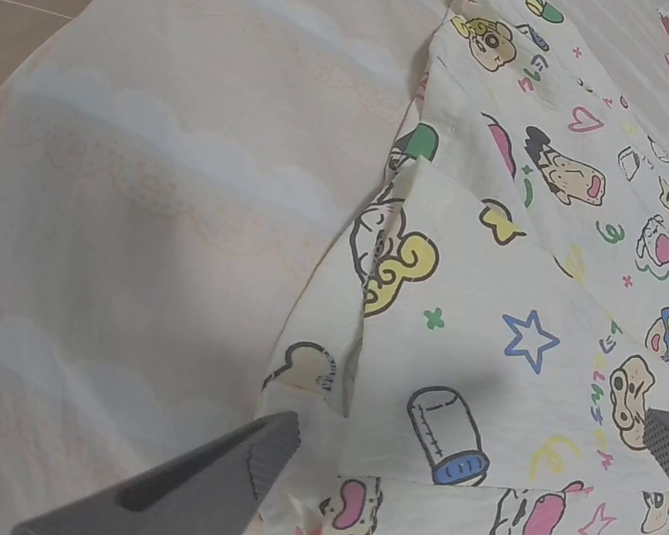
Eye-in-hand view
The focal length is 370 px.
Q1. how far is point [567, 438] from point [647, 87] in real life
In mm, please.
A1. Approximately 391 mm.

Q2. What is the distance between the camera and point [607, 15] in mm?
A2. That's 280 mm.

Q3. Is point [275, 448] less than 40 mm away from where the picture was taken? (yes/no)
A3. No.

